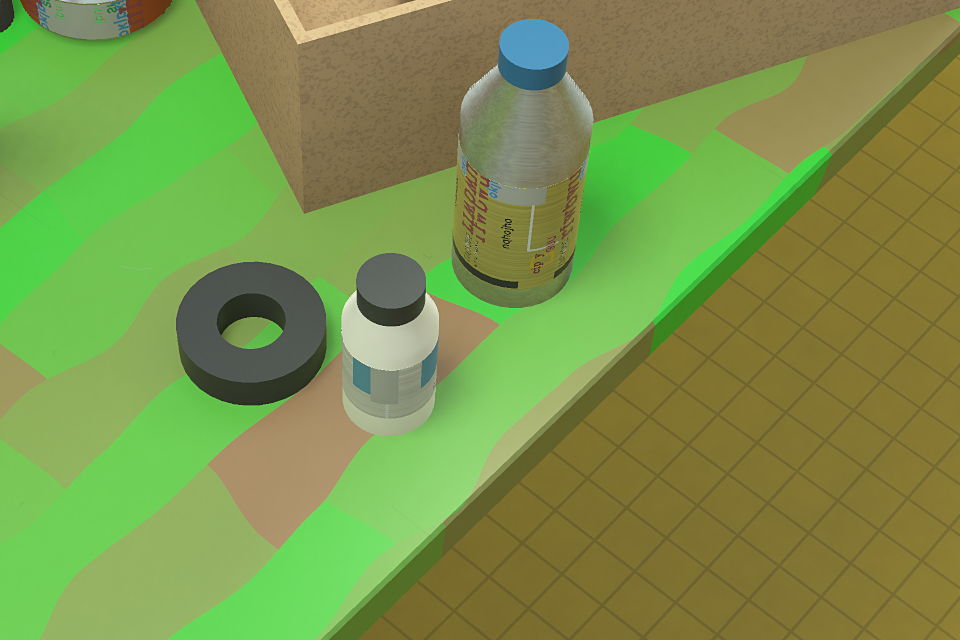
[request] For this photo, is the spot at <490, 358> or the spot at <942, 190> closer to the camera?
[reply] the spot at <490, 358>
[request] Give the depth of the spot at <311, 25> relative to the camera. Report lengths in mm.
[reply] 1042 mm
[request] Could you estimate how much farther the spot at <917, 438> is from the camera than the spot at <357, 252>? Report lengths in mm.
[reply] 922 mm
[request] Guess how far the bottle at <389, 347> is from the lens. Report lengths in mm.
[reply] 842 mm
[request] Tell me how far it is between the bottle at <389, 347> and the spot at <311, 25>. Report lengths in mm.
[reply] 267 mm
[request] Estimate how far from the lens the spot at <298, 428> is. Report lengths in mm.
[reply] 895 mm
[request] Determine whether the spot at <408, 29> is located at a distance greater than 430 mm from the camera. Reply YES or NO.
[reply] YES
